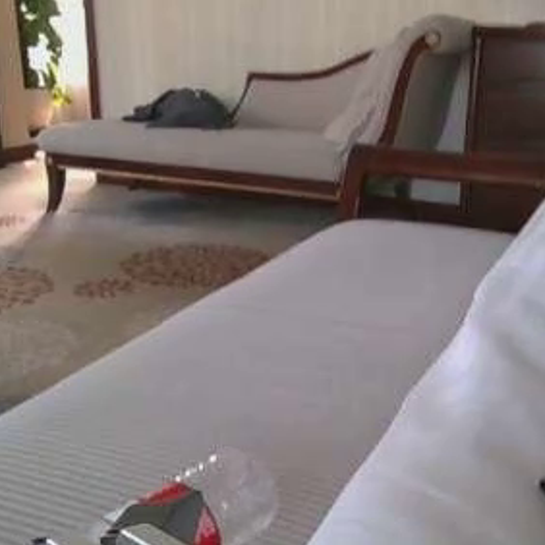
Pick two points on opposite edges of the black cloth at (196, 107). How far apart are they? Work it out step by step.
Real size ≈ 43.2 cm
Endpoints: (142, 106), (227, 109)
Size in the image = √((227 − 142)² + (109 − 106)²) = 85 px
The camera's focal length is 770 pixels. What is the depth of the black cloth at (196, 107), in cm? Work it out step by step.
Distance from the camera = focal length × real size ÷ size in the image = 770 × 43.2 ÷ 85 = 391.3 cm
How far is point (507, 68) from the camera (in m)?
2.930
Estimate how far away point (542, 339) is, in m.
0.488
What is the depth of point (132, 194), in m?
4.046
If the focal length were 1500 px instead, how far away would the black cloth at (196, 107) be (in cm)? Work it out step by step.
Distance from the camera = focal length × real size ÷ size in the image = 1500 × 43.2 ÷ 85 = 762.4 cm
